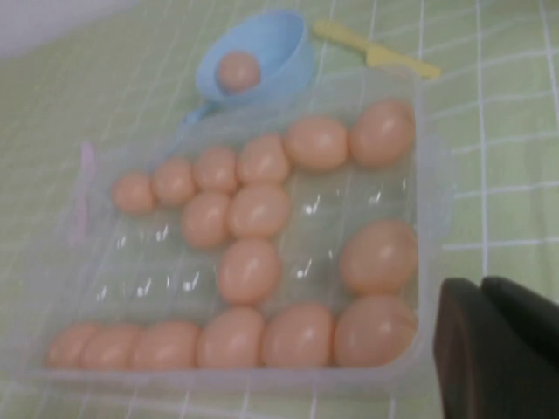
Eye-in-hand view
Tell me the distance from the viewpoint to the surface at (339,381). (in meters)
Depth: 0.28 m.
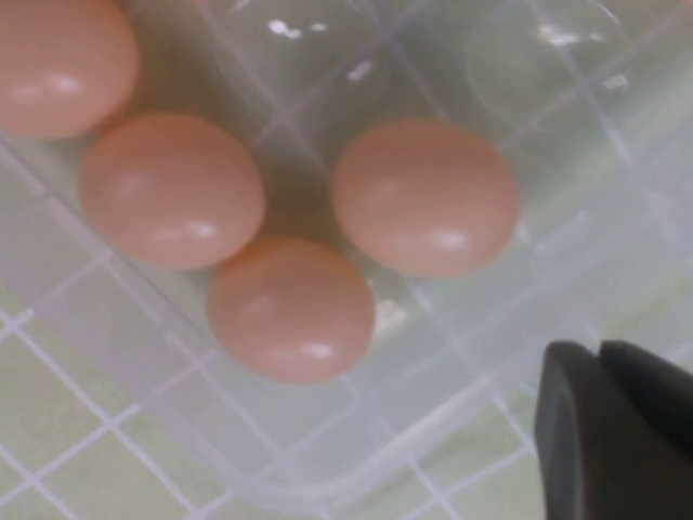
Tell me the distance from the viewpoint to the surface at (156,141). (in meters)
Depth: 0.18 m.
